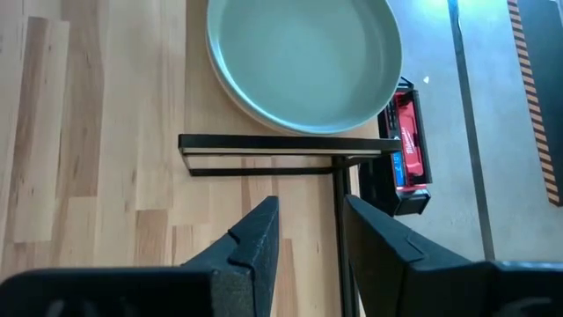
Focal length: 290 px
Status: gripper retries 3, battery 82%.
Give me the depth of the point seen at (230, 88).
=> 23.0 centimeters
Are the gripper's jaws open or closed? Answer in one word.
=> Open
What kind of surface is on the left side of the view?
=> A light wooden surface
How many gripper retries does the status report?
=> The status reports 3 gripper retries.
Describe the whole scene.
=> A pale green round dish sits near the top of the view, next to a black metal frame, with light wood on the left. To the right is a black container holding something red and blue, on a grey surface. The dark jaws of a gripper reach in from the bottom edge.
